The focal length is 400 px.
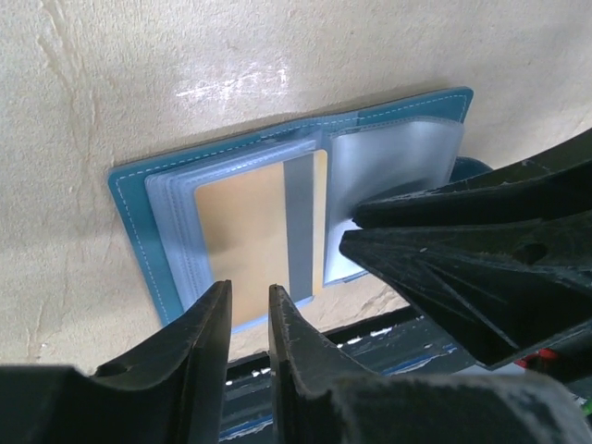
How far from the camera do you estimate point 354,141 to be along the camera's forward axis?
169 mm

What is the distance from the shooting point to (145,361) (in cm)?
7.4

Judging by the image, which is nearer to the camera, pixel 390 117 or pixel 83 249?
pixel 83 249

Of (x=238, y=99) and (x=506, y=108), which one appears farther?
(x=506, y=108)

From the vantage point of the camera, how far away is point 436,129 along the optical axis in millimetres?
186

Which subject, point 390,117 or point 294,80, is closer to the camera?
point 294,80

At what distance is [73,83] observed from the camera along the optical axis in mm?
117

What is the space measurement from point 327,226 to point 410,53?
81 mm

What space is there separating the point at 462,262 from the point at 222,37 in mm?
116

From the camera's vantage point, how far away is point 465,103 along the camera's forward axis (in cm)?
19.0

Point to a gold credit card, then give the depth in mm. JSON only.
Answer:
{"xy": [252, 236], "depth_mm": 166}

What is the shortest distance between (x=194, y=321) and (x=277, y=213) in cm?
7.3

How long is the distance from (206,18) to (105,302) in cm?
12.5

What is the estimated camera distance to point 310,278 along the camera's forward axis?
0.198 m

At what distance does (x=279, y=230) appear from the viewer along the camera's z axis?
0.170 metres

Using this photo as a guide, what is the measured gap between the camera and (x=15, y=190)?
12.7 centimetres

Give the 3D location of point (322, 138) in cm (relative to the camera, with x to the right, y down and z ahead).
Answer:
(1.0, -3.3, 16.0)

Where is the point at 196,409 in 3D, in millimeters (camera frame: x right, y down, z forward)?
(-17, 33, 67)
